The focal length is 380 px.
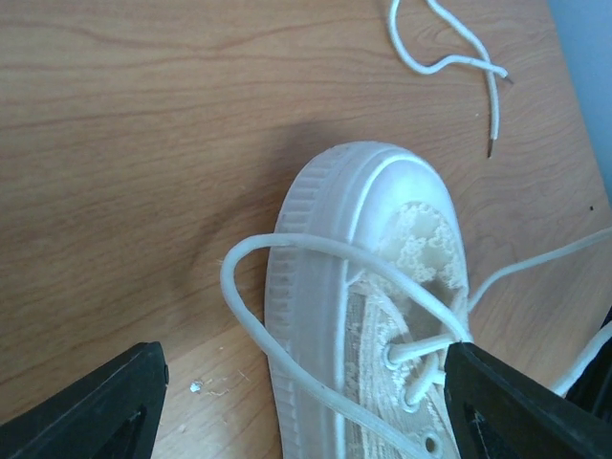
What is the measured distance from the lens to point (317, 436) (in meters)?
0.130

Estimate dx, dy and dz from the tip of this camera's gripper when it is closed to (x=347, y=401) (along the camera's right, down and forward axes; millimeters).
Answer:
(14, 21, 26)

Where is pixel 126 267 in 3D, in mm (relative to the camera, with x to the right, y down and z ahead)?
(-62, 13, 132)

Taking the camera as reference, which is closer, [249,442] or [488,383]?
[488,383]

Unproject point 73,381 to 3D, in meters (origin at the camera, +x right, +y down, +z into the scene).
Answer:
(-0.073, 0.048, 0.118)

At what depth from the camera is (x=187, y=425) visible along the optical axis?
0.445ft

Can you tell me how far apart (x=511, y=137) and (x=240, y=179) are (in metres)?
0.283

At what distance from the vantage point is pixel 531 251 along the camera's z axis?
12.74 inches

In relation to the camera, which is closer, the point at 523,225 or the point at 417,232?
the point at 417,232

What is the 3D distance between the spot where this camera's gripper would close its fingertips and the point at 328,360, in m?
0.035

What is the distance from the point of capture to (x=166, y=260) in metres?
0.141

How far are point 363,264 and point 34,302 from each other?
10.8 cm

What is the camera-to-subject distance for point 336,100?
20.9 cm

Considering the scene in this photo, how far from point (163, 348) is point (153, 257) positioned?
0.033 meters

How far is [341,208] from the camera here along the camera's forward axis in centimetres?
14.2

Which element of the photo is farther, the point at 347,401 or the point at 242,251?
the point at 242,251

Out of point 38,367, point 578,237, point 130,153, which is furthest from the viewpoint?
point 578,237

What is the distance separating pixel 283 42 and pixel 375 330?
151 millimetres

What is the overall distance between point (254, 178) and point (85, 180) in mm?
68

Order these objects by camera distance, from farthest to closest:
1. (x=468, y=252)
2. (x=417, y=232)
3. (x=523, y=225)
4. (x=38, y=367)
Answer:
(x=523, y=225)
(x=468, y=252)
(x=417, y=232)
(x=38, y=367)

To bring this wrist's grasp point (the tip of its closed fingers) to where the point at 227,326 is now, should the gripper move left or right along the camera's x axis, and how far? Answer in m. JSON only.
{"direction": "left", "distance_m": 0.031}

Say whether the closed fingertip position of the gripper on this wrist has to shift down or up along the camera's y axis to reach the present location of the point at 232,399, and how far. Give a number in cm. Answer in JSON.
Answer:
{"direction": "down", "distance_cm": 3.2}

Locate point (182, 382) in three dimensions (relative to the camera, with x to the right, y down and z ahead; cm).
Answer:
(-4.4, 5.5, 13.7)

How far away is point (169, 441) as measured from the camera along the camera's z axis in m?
0.131

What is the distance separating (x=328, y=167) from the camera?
0.156m

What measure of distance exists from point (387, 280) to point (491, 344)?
171mm

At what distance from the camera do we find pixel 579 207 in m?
0.411
